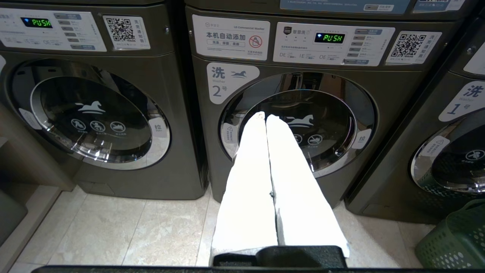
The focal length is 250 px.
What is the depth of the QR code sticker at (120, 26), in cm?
63.6
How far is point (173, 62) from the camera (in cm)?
72.7
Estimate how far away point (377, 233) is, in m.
1.234
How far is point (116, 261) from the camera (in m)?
1.108
